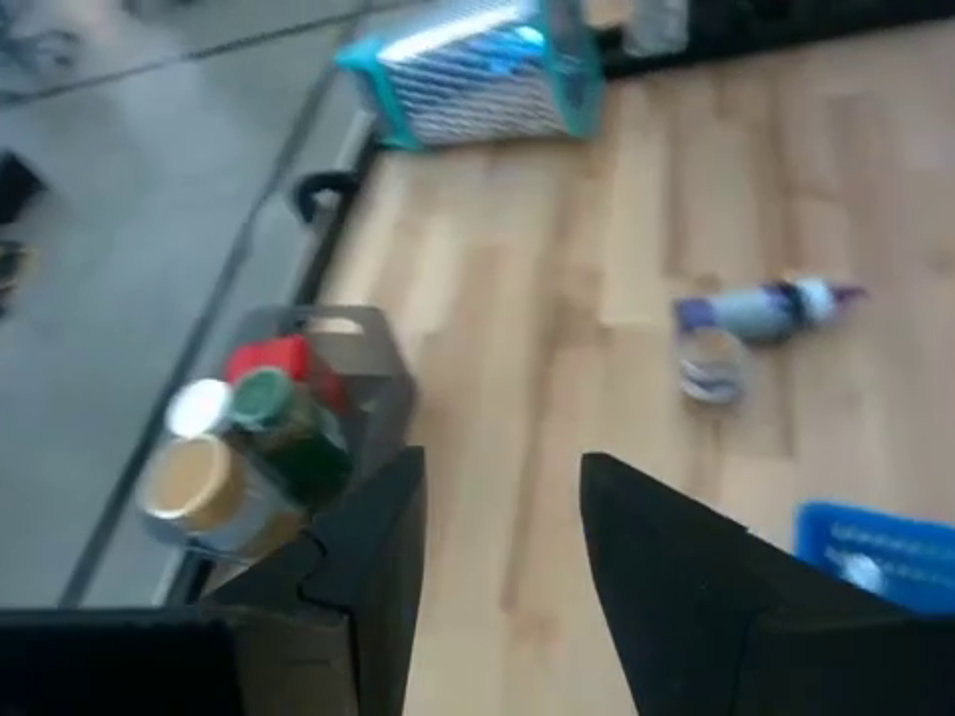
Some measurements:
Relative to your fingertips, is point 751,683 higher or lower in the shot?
lower
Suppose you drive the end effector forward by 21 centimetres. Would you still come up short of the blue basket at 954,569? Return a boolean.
false
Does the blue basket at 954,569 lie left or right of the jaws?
right
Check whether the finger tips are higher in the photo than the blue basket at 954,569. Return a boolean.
true
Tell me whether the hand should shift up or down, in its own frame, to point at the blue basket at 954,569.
down
